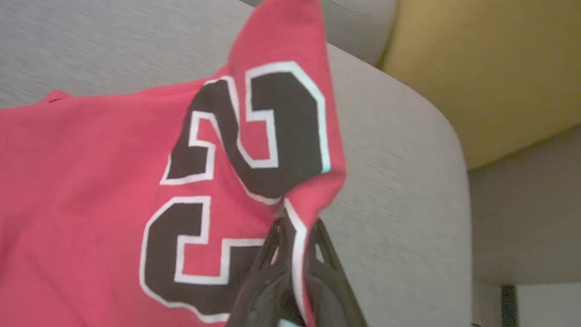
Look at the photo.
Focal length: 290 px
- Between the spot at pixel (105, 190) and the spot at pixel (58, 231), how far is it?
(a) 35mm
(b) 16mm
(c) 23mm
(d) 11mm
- a
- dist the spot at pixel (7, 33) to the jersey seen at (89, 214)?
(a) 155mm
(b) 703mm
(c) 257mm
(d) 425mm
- a
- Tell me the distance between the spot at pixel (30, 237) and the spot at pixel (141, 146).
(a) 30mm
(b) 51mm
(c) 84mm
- c
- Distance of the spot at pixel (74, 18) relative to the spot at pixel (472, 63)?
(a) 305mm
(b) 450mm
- b
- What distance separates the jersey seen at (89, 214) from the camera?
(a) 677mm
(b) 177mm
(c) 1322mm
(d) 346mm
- b
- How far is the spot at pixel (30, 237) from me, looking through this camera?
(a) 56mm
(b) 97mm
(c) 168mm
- c
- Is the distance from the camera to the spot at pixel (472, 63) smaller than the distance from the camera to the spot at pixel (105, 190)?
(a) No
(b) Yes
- a
